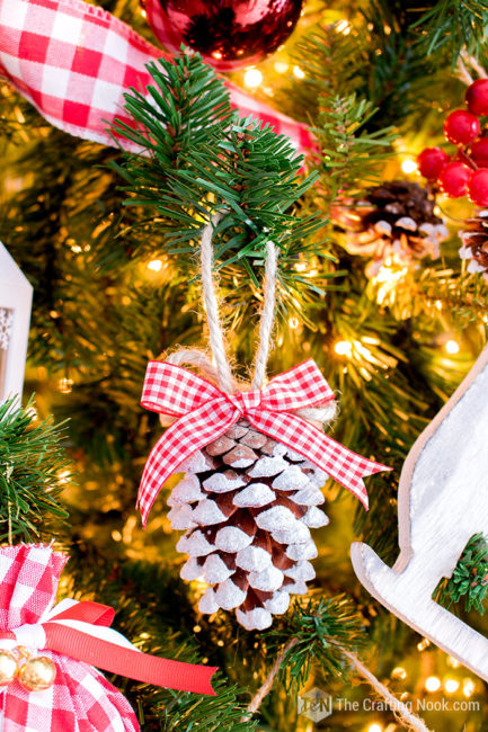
**Question:** Set the gripper width for the natural brown pinecone at pixel (249,524): how wide is it, in cm?
**Answer:** About 4.8 centimeters.

**Question:** Set the gripper width for the artificial pine branch at pixel (219,178): how wide is it, in cm?
**Answer:** About 6.2 centimeters.

**Question:** camera to the artificial pine branch at pixel (219,178) distance pls
Measure in cm.
**Answer:** Depth: 27.7 centimeters.

**Question:** Could you estimate how far the natural brown pinecone at pixel (249,524) is from the camera, in cm?
**Answer:** It's 27.5 centimeters away.

